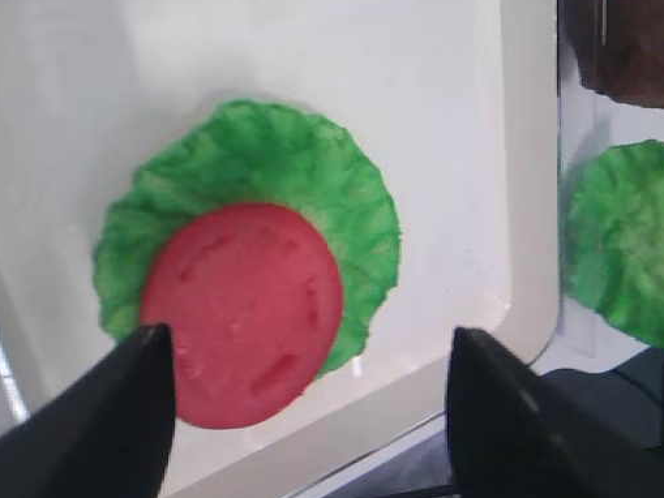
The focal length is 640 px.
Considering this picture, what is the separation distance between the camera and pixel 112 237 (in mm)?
205

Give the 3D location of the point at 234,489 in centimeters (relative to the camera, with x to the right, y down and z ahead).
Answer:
(-4.2, 10.2, 28.0)

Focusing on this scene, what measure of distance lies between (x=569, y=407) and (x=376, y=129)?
7.69 inches

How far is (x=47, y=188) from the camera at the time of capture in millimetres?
209

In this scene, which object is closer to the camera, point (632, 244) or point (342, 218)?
point (342, 218)

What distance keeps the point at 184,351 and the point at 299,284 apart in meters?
0.046

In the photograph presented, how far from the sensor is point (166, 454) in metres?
0.116

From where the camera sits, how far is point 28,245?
211 millimetres

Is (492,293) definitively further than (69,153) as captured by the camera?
Yes

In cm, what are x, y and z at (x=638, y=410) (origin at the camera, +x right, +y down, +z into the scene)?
(22.8, 11.9, 49.9)

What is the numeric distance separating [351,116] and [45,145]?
0.120 m

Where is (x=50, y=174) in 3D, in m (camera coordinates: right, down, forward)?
(-0.093, -0.025, 0.208)

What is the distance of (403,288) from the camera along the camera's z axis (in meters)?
0.309

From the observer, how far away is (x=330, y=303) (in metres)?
0.245

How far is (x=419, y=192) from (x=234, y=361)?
0.120 meters

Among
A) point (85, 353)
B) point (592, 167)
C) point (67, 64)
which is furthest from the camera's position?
point (592, 167)

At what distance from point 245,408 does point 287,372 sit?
2.0cm

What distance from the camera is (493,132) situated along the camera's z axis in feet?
1.014

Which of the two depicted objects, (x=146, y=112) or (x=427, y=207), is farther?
(x=427, y=207)

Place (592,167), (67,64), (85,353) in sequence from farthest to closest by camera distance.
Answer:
(592,167) > (85,353) > (67,64)

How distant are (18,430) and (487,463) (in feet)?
0.222

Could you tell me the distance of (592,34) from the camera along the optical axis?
0.292 metres

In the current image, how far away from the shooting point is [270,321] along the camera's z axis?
0.232 meters
